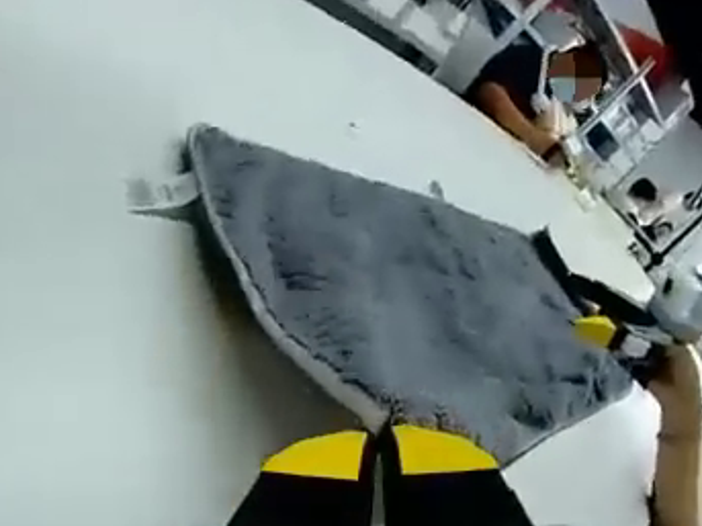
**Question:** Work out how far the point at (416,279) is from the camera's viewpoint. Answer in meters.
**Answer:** 0.364 m.

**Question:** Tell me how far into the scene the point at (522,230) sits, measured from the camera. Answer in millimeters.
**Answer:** 694 mm.

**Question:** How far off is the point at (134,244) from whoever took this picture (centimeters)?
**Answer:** 21.5 cm.

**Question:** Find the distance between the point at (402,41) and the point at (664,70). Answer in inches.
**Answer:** 157.3 in.

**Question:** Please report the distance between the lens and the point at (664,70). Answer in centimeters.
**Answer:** 408.1 cm.

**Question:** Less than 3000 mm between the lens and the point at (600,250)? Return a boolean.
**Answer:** True

